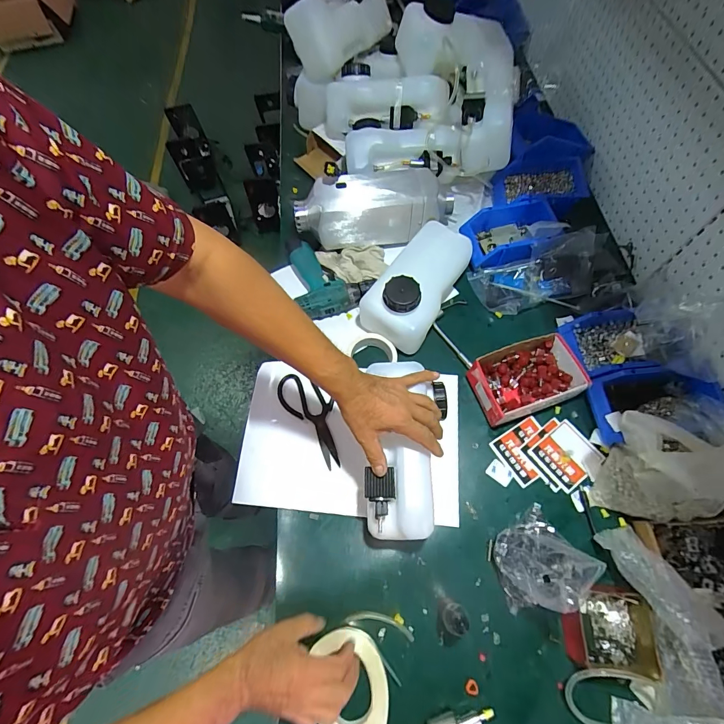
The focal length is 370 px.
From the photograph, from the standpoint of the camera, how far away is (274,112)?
1.628 meters

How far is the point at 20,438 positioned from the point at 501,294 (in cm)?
74.7

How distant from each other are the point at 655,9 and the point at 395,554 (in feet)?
3.032

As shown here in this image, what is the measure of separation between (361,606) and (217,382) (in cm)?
114.0

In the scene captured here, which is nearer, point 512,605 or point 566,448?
point 512,605

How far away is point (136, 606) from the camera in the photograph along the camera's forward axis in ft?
1.078

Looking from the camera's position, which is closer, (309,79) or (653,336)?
(653,336)

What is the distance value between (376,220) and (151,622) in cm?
74.8

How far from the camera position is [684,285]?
0.666 meters

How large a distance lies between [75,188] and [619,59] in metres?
0.814

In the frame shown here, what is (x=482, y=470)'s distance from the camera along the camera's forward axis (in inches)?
25.39

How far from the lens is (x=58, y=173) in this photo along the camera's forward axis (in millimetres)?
220

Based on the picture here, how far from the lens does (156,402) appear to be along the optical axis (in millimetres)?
331

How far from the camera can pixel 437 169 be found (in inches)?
31.34

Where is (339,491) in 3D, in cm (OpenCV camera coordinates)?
(-3.9, 22.3, 63.6)

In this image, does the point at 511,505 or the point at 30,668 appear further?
the point at 511,505

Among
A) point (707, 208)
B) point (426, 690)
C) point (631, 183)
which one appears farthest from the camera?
point (631, 183)

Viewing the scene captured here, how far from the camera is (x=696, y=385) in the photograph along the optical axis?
24.43 inches

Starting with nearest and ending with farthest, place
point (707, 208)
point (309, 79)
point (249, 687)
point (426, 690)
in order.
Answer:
point (249, 687)
point (426, 690)
point (707, 208)
point (309, 79)

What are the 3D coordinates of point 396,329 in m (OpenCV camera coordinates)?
(0.063, -0.060, 0.686)

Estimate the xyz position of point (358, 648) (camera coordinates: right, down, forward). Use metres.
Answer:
(-0.004, 0.401, 0.518)

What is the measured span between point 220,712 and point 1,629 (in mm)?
307

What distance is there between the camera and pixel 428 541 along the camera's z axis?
0.598m
